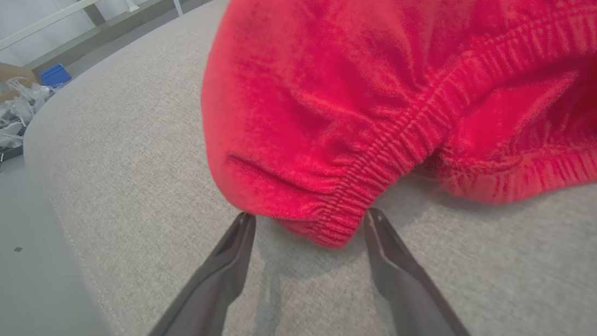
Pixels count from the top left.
the grey cushion at pixel (137, 156) depth (from camera):
8.0 inches
Euclidean the point at (39, 79)–the grey cushion at pixel (137, 156):
68.2 inches
distant one of the point at (96, 50), the point at (454, 273):
The point at (96, 50)
depth to the crumpled red shorts at pixel (338, 101):
3.4 inches
the point at (37, 97) to the point at (360, 269) depth separation:
43.8 inches
distance from camera to the point at (39, 79):
53.7 inches
